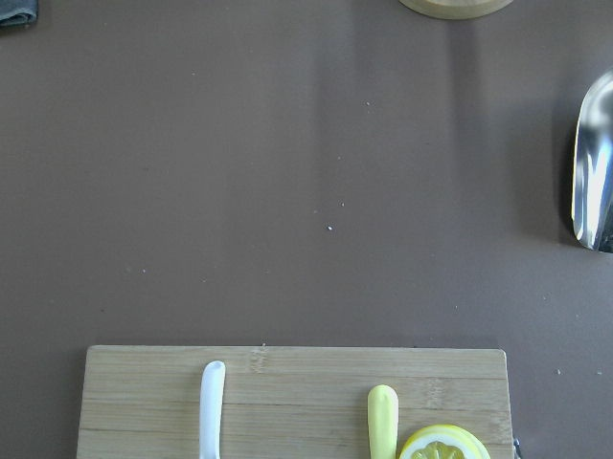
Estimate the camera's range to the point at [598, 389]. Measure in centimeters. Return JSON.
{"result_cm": 32.9}

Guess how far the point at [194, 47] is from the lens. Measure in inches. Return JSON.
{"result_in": 17.0}

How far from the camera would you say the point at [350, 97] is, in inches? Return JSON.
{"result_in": 15.8}

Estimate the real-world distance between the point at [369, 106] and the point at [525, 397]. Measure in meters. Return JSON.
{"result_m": 0.269}

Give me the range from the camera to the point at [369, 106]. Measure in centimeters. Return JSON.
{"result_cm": 39.8}

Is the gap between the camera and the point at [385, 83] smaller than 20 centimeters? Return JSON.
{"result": false}

